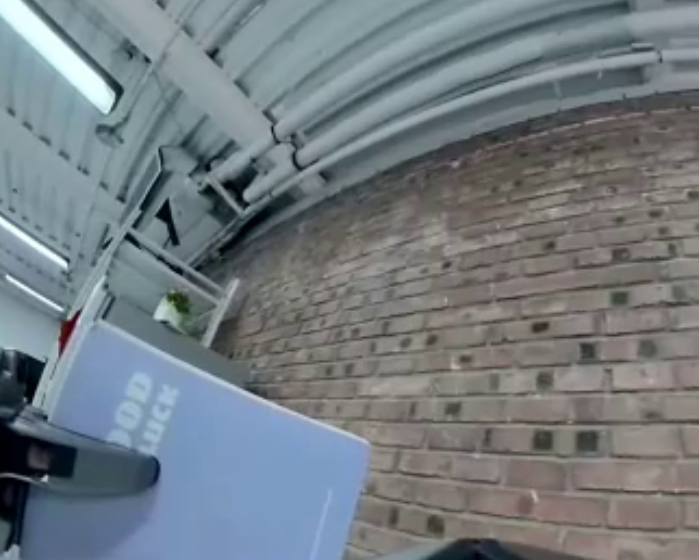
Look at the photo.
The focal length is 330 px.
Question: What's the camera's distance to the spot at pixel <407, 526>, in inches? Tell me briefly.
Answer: It's about 20.5 inches away.

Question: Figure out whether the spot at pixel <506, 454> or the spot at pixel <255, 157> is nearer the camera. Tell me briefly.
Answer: The spot at pixel <506, 454> sits closer.

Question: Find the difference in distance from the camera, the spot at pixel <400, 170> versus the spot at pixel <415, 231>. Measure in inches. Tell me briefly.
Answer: Roughly 15.8 inches farther from the camera.

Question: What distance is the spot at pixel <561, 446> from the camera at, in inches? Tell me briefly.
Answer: About 16.4 inches from the camera.

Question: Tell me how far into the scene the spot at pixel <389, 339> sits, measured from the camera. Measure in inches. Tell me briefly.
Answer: I'd say 34.3 inches.

